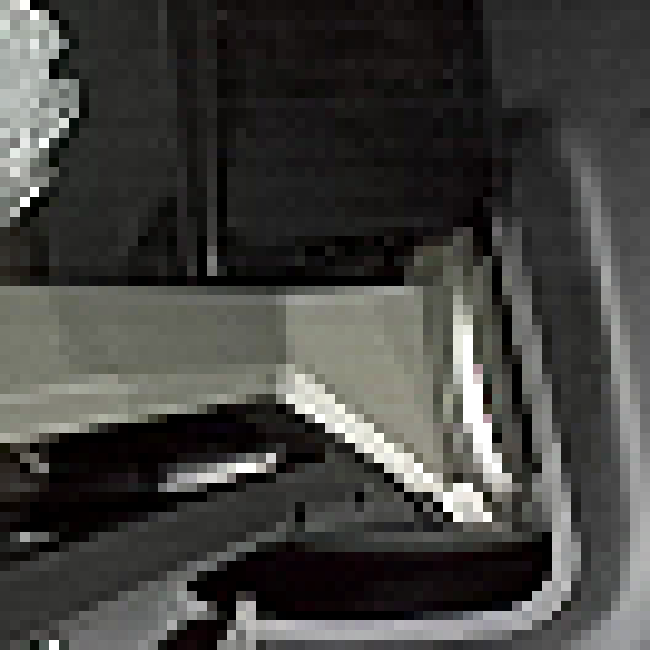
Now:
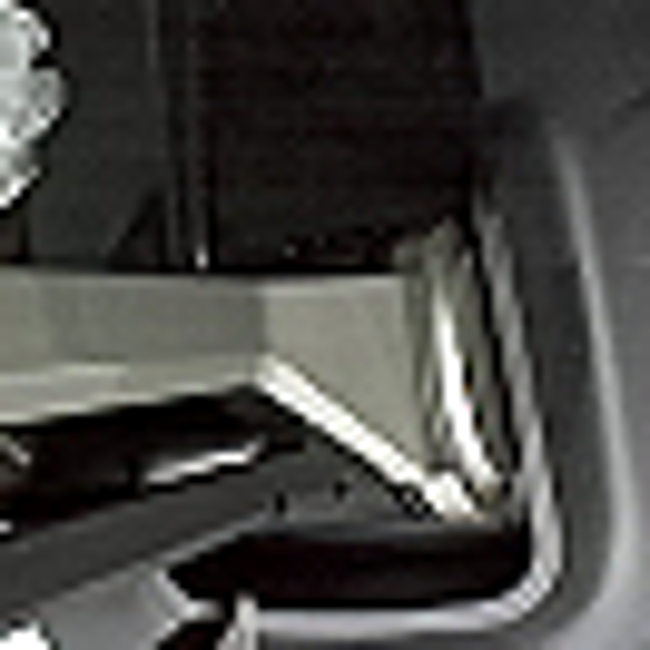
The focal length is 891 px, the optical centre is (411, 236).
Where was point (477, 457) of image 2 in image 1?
[497, 468]
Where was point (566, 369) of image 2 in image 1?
[585, 379]
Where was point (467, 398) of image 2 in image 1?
[487, 410]
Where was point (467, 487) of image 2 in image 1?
[487, 497]
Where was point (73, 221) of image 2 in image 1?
[89, 228]
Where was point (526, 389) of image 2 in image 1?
[543, 398]
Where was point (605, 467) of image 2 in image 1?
[623, 477]
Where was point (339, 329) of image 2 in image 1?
[358, 339]
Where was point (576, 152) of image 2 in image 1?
[593, 160]
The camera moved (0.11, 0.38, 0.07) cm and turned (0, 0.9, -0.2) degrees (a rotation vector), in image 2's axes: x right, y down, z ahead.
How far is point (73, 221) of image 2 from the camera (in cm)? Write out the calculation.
Same point in image 1: (89, 228)
Lens distortion: small
With the camera's turn undone = (89, 228) rotated by (0, -0.9, 0.2) degrees = (73, 227)
Disparity in y = 227 - 221 = 6 px, too small to triangulate
Depth by eye ≈ 49.6 cm
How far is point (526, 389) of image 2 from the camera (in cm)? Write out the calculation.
Same point in image 1: (543, 398)
Lens distortion: small
With the camera's turn undone = (543, 398) rotated by (0, -0.9, 0.2) degrees = (528, 398)
Disparity in y = 398 - 389 = 9 px, too small to triangulate
Depth by eye ≈ 38.1 cm
